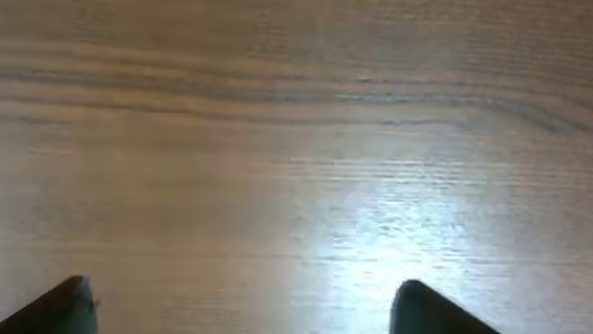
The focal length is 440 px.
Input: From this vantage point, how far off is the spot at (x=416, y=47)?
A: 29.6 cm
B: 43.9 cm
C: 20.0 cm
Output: C
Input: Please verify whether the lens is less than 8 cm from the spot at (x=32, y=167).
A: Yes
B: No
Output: B
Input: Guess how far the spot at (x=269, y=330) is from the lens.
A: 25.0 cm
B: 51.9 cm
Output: A
